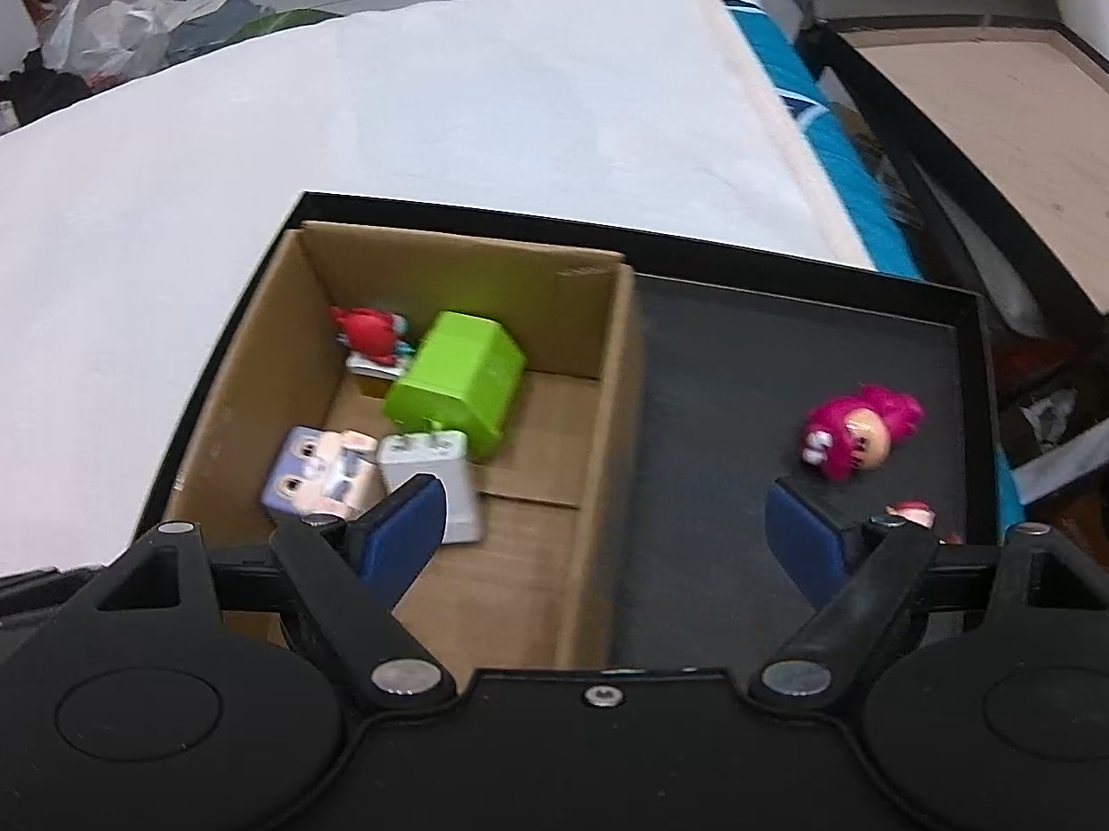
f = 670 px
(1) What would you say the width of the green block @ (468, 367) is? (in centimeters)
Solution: About 4.8 cm.
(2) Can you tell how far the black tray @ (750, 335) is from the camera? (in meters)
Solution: About 0.360 m.
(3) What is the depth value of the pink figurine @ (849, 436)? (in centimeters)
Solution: About 29.5 cm.
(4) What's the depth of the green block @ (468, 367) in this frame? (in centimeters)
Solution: About 28.5 cm.
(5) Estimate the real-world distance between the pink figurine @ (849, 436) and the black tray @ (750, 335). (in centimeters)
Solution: About 8.7 cm.
